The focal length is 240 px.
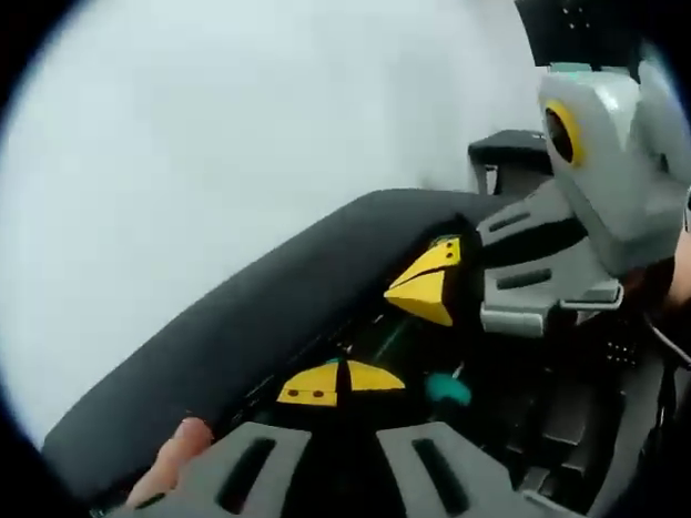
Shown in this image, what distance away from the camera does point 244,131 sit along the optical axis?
10.98 inches

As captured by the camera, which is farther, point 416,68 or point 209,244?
point 416,68

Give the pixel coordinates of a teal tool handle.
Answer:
(446, 387)

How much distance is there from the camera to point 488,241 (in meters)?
0.132

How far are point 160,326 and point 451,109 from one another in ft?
3.136

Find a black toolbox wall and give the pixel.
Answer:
[257,306]

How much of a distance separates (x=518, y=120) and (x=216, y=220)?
188.2 cm

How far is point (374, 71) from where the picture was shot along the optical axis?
0.393 meters

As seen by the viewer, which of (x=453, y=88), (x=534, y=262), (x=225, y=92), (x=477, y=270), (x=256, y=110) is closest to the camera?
(x=534, y=262)

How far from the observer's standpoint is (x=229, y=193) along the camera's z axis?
0.292 meters

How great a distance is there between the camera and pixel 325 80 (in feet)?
1.090

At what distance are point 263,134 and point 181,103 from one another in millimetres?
139

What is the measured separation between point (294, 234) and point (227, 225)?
0.376 ft

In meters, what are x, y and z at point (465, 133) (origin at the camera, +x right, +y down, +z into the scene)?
(0.450, -0.476, 0.712)

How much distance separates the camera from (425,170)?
0.599 metres

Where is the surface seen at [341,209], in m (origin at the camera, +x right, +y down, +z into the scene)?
(-0.009, -0.095, 0.441)

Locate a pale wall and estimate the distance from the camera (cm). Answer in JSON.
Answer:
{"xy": [213, 140], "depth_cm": 25.3}

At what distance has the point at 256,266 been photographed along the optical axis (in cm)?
33.5

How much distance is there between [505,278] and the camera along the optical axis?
0.358 ft

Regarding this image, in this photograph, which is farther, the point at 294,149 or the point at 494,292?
the point at 294,149
